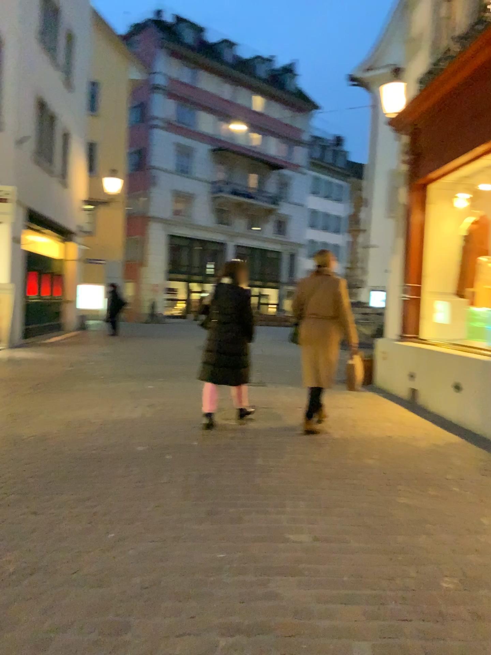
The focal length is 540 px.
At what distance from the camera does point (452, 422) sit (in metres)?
4.93

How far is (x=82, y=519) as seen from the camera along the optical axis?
296cm

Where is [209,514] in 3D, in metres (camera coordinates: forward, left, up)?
(3.04, 0.19, -1.09)

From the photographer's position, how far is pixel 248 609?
6.95 feet

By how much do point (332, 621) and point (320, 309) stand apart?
314cm

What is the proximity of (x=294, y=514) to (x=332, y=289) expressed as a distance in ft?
7.83

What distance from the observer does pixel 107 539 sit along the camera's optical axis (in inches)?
107

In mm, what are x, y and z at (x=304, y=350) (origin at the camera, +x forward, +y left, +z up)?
(4945, -545, -275)

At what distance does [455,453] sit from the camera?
4234 mm

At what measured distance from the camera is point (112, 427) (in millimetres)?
4957

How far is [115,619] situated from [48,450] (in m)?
2.40

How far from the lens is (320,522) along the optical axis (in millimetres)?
2934

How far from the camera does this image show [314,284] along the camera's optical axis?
196 inches

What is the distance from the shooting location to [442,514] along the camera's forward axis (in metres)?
3.02

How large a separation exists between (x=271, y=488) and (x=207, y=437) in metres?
1.37

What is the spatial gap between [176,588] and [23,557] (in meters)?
0.78

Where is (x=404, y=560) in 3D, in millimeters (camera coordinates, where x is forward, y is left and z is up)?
(2502, -735, -1105)
